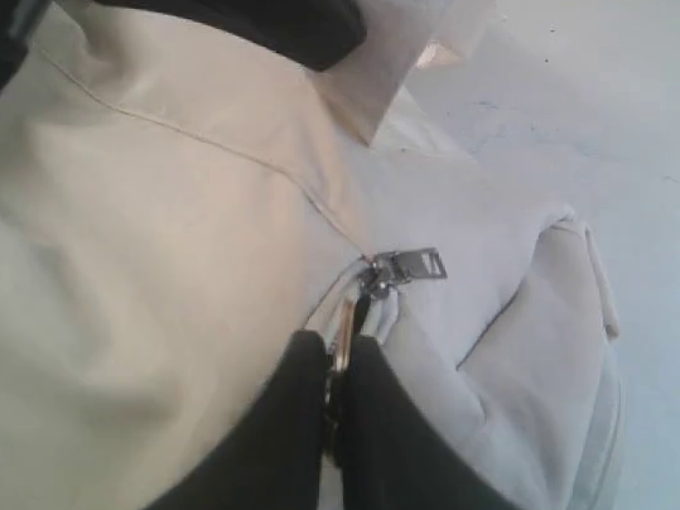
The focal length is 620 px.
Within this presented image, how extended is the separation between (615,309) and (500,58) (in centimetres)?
17.3

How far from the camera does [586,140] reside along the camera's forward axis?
0.39 meters

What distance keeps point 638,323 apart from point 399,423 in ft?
1.09

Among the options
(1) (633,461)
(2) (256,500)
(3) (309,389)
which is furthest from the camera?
(1) (633,461)

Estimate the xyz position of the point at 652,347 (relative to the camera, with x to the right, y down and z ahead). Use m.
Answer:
(0.183, 0.054, 0.372)

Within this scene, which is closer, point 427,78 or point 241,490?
point 241,490

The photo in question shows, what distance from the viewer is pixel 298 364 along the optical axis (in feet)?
0.34

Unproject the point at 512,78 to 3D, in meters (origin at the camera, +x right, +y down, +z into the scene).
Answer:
(0.112, -0.114, 0.400)

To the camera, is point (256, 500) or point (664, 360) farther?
point (664, 360)

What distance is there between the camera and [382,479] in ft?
0.24

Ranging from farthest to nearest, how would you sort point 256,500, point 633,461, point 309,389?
1. point 633,461
2. point 309,389
3. point 256,500

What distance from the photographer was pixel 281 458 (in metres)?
0.08

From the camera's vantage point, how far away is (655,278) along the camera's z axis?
378 mm

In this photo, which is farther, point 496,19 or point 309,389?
point 496,19

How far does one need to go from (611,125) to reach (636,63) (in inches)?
1.87

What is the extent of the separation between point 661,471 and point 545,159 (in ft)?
0.62

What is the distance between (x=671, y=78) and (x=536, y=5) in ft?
0.32

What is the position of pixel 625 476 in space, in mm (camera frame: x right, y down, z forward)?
(160, 123, 361)

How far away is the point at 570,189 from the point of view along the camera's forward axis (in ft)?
1.26

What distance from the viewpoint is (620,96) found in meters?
0.40

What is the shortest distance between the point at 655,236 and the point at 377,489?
0.36 meters

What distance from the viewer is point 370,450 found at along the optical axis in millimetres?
81

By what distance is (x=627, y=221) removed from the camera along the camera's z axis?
38.4 cm
